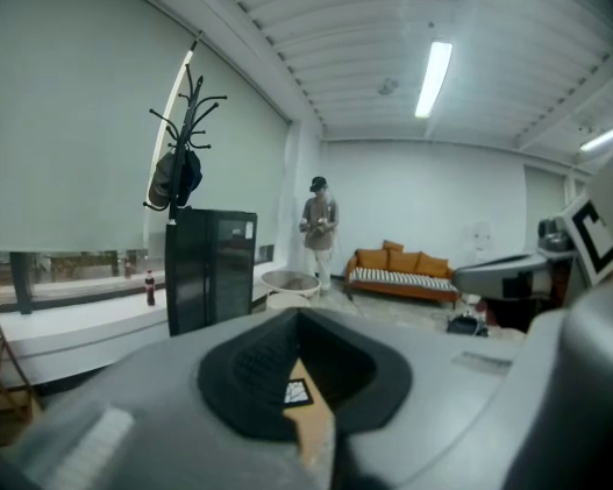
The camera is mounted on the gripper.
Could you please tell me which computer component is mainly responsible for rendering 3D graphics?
The graphics processing unit (GPU)

Quick sanity check: the person @ (319,218) more than 4.4 meters out from the camera? Write 1 for yes and 0 for no.
0

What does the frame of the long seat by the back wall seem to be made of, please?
It seems to be made of wood.

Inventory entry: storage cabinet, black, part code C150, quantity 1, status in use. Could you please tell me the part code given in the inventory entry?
The part code is C150.

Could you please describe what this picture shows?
A wide-angle view from a robot or gripper camera shows a bright room with a person standing near the far wall, along with furniture and large window blinds.

Can you measure the person @ (319,218) to point (207,291)?
1.58 meters

Measured from the camera, is point (417,206) farther than point (220,276)? Write 1 for yes and 0 for no.
1

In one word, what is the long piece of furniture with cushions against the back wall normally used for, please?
Sitting

Could you estimate how far point (158,200) is from the camera?
0.62 meters

